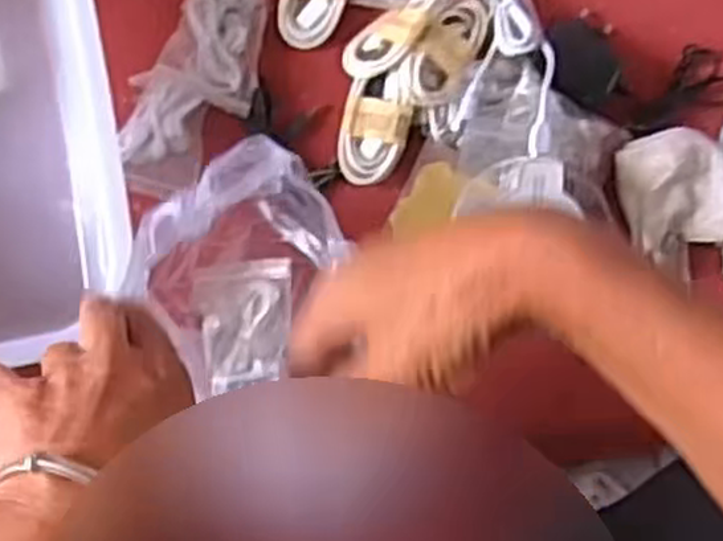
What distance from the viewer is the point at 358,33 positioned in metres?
0.611

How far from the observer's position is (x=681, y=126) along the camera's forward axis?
624 millimetres

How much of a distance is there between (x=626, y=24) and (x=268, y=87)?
0.241 metres

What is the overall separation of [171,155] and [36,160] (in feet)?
0.270

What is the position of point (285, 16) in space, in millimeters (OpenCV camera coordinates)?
(-49, -159, 610)

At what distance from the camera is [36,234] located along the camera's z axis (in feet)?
1.846

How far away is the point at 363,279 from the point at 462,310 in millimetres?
42

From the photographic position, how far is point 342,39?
61.1 cm

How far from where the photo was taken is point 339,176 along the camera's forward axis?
0.592 metres

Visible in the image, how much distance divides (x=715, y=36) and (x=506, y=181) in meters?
0.186

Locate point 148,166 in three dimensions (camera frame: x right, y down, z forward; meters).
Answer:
(-0.129, -0.063, 0.576)

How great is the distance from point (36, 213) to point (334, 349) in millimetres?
273

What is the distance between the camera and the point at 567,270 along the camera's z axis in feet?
1.025

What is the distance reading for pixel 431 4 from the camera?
0.597 m

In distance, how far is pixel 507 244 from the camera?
31.9 cm

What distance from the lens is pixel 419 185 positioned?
59.1cm

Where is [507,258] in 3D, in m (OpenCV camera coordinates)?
(0.047, -0.003, 0.319)
